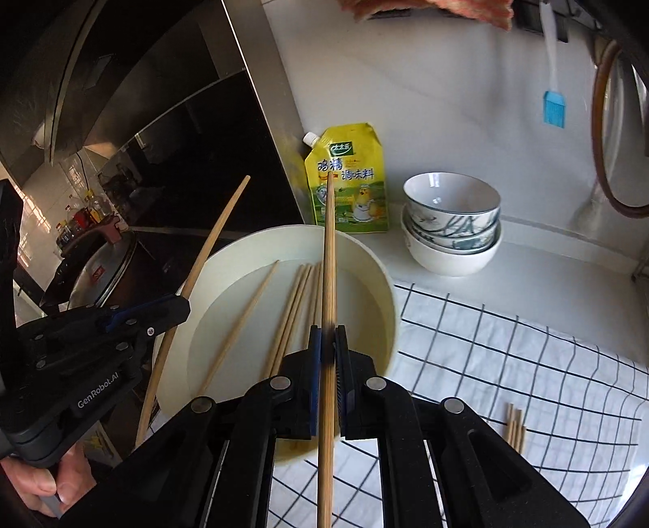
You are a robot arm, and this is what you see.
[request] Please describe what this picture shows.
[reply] A black gripper holds a wooden chopstick above a large pale basin containing more chopsticks, with a stack of bowls, a yellow pouch and a white surface with a black grid nearby on a kitchen counter.
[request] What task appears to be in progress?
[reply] Handling chopsticks with a gripper
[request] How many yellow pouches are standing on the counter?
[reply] One yellow pouch
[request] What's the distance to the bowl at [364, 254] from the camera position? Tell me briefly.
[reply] In camera coordinates, the bowl at [364, 254] has a depth of 10.0in.
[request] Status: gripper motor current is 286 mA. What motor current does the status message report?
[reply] The reported gripper motor current is 286 mA.
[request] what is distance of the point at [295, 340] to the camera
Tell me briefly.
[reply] Relative to the camera, the point at [295, 340] sits at a depth of 10.5in.
